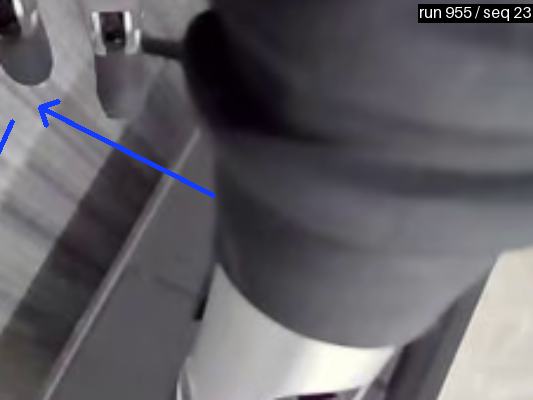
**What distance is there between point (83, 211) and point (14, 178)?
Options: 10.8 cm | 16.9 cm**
16.9 cm

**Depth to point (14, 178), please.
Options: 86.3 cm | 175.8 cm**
86.3 cm

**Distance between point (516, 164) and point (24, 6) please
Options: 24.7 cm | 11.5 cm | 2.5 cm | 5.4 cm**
11.5 cm

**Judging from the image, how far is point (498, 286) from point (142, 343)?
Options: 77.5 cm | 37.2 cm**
37.2 cm

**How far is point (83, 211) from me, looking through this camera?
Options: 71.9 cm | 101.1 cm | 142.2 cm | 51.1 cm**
101.1 cm

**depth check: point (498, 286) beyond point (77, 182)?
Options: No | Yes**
No

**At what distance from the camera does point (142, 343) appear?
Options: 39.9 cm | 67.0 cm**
67.0 cm

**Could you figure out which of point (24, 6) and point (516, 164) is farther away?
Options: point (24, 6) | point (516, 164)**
point (24, 6)

